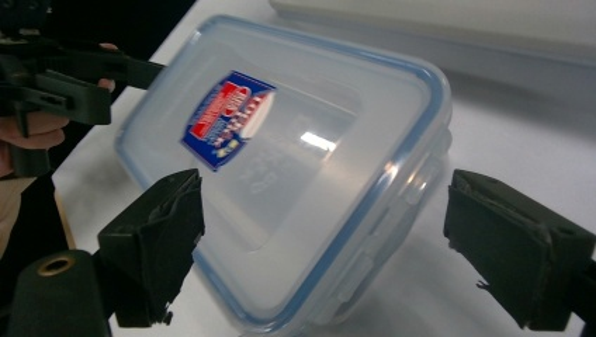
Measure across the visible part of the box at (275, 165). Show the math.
Real size: about 12.4 cm
Edge pixels: (198, 270), (363, 46)
Size in the image = sqrt((363 - 198)^2 + (270 - 46)^2) = 278 px
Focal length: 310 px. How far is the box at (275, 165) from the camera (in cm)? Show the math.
Distance from the camera = focal length * real size / size in the image = 310 * 12.4 / 278 = 13.8 cm
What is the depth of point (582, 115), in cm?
14.3
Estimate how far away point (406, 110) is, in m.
0.117
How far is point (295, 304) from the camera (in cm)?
10.7
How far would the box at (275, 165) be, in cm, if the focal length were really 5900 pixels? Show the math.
Distance from the camera = focal length * real size / size in the image = 5900 * 12.4 / 278 = 263.2 cm
